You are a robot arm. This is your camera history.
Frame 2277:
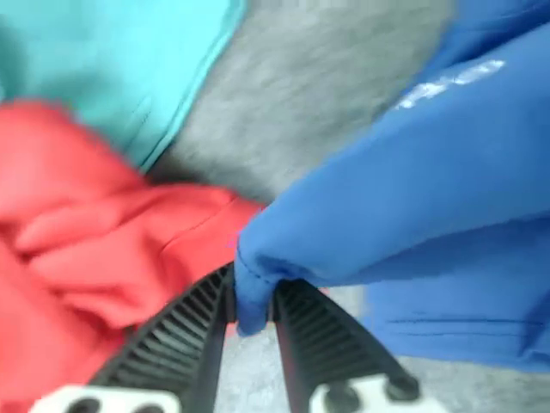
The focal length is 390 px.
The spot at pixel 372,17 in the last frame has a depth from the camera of 172mm.
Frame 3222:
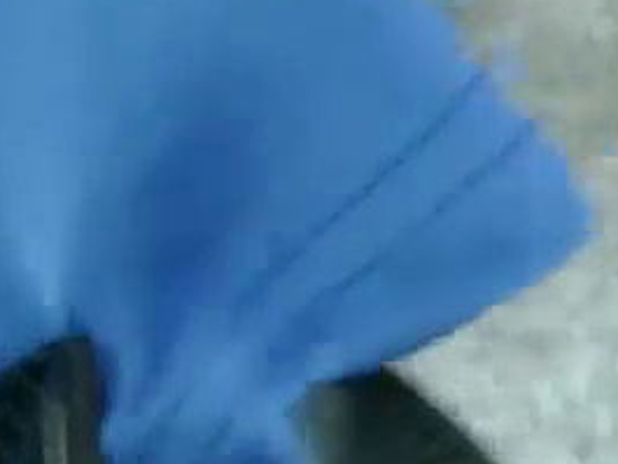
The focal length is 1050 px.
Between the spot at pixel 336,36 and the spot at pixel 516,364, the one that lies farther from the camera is the spot at pixel 516,364.
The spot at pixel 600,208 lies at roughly 124mm from the camera.
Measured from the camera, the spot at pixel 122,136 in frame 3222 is 107mm away.
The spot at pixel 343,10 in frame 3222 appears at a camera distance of 105mm.
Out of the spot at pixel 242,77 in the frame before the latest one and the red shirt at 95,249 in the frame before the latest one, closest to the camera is the red shirt at 95,249 in the frame before the latest one.
